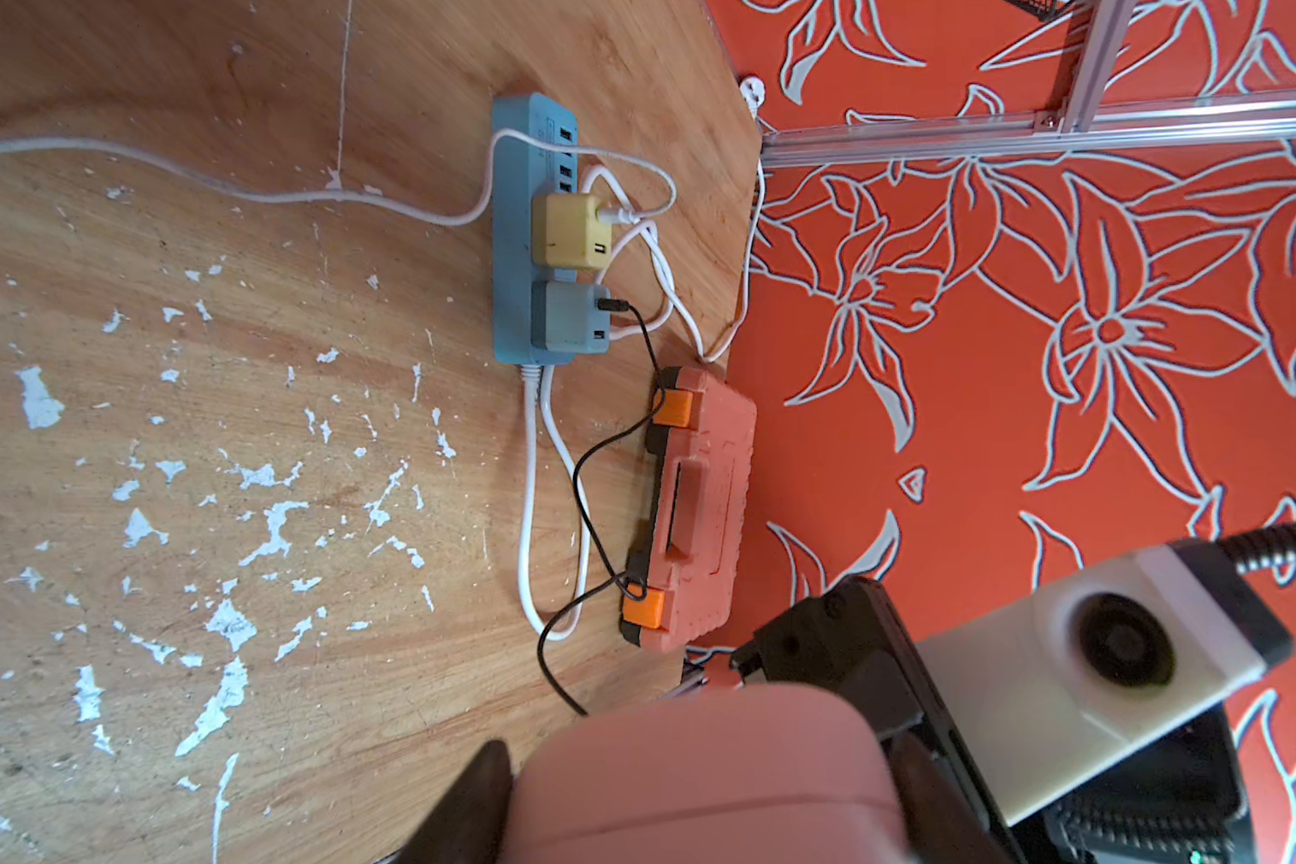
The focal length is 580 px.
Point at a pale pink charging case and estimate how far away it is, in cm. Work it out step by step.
Position in the image: (701, 842)
Opposite edges: (498, 859), (898, 804)
Apparent size = √((898 − 498)² + (859 − 804)²) = 404 px
True size ≈ 5.1 cm
Depth = focal length × true size ÷ apparent size = 580 × 5.1 ÷ 404 = 7.3 cm
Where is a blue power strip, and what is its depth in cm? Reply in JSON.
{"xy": [530, 172], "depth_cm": 36.0}
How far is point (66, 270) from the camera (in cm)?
20.0
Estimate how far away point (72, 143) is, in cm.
18.7
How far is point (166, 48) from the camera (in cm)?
21.7
